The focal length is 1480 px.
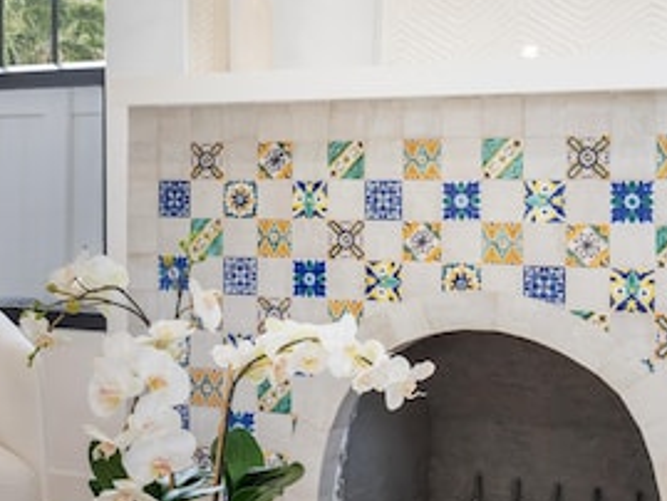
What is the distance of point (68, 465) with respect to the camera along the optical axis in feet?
15.1

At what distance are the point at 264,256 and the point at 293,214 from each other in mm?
142

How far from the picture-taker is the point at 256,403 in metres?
3.95

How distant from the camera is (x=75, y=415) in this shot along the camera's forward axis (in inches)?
179

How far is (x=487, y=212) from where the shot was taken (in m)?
3.69

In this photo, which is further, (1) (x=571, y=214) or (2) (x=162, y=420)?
(1) (x=571, y=214)

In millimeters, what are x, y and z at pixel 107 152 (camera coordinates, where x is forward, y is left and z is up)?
(4195, 645, 281)

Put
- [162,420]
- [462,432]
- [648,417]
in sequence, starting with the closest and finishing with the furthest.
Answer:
[162,420] < [648,417] < [462,432]

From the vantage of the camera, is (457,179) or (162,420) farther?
(457,179)

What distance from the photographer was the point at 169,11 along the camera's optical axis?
4.38 metres

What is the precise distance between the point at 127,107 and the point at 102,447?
6.84ft

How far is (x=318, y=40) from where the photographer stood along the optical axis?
4.13 metres

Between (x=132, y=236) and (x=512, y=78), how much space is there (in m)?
1.16

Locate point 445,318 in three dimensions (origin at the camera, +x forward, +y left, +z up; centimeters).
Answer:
(375, -27, -17)

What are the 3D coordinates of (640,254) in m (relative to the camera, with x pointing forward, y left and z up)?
(3.54, -0.71, -0.01)

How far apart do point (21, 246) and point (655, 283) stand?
84.5 inches

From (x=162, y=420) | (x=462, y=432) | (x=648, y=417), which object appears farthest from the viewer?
(x=462, y=432)

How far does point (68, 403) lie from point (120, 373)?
8.52ft

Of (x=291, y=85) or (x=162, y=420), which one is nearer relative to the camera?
(x=162, y=420)

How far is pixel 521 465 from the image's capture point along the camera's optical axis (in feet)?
13.9

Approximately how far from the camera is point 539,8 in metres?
3.75

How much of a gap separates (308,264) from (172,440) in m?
1.87

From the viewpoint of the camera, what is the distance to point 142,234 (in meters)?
4.08
